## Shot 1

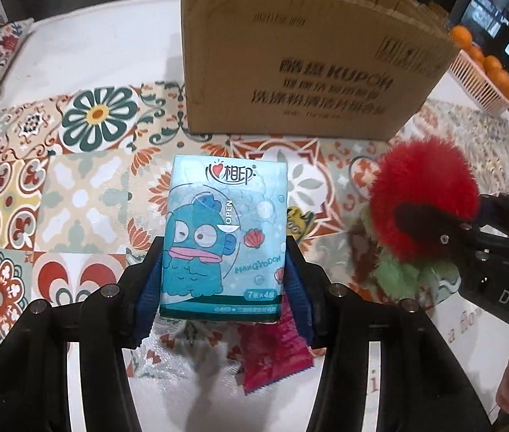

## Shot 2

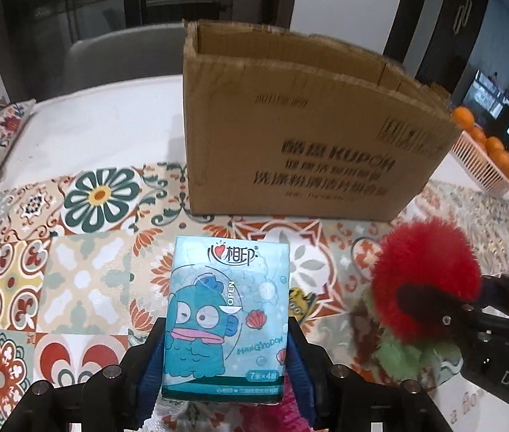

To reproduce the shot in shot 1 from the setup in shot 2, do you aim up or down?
down
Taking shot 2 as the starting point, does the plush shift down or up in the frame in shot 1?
up
